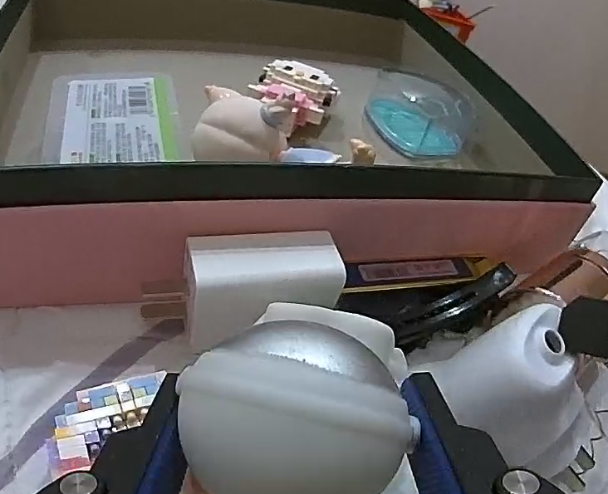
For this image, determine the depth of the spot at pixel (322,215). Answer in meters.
about 0.172 meters
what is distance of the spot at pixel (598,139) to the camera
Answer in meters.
about 1.766 meters
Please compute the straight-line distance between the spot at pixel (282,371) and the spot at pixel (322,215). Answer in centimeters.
about 9.1 centimeters
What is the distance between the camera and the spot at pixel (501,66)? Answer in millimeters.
about 1499 millimeters
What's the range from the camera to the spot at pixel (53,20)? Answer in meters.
about 0.289 meters
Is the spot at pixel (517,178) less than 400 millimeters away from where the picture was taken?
yep
